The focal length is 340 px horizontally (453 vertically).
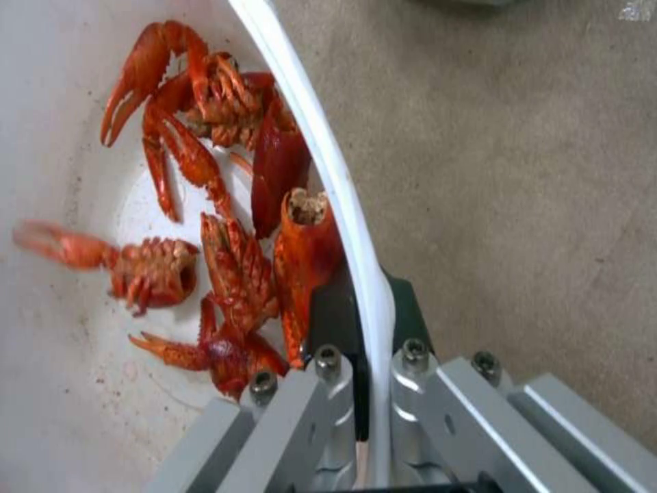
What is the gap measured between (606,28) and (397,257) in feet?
1.595

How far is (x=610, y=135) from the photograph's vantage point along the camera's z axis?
589 millimetres

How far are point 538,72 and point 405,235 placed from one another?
13.59 inches

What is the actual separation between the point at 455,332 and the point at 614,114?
1.355 ft

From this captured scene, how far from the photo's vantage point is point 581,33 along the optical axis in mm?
595

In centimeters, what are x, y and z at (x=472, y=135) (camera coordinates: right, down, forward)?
(29.6, -17.5, 68.7)

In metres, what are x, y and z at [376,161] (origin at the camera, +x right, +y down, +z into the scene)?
(0.111, -0.150, 0.775)

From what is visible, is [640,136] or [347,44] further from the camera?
[347,44]

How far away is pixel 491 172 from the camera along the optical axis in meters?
0.675

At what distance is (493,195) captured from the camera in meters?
0.675

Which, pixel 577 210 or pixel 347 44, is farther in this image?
pixel 347 44

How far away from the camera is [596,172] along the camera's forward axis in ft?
1.970

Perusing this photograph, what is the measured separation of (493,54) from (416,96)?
0.158 metres

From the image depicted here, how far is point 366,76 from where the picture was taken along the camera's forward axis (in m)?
0.771

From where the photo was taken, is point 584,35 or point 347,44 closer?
point 584,35

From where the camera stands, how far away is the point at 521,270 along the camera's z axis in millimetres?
660

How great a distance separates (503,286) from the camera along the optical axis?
0.676 meters

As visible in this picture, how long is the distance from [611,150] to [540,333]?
0.278m

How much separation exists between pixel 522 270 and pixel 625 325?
0.575 ft

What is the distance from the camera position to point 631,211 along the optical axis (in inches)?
22.89

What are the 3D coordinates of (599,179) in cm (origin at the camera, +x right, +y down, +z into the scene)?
(48.9, -9.4, 59.9)
